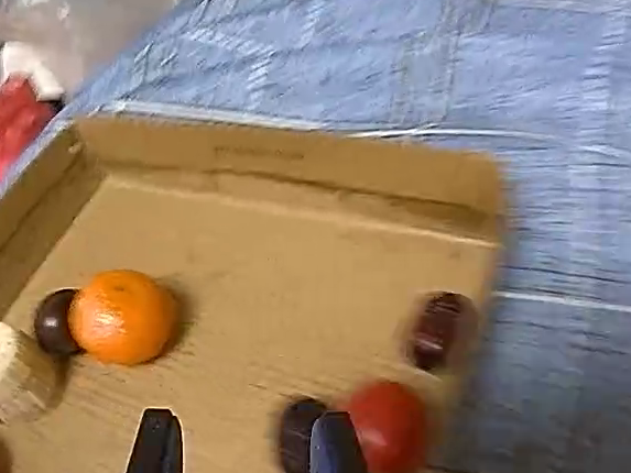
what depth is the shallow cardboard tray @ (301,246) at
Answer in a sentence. It's about 25.9 cm away.
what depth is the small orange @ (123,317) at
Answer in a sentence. It's about 23.0 cm away.
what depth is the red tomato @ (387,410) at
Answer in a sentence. It's about 17.9 cm away.
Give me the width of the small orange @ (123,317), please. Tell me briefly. Approximately 3.7 cm.
